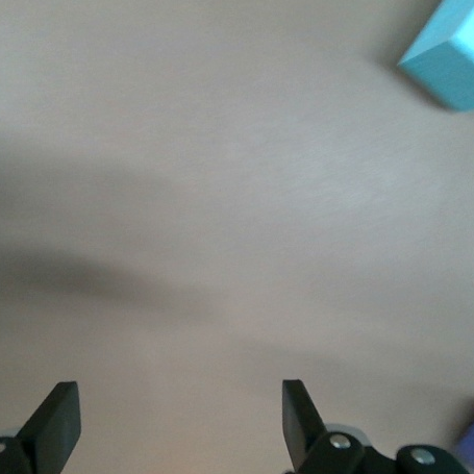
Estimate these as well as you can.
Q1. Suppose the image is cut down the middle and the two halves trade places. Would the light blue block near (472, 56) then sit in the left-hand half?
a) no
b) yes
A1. b

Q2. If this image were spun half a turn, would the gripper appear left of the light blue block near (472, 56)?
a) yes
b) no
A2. b

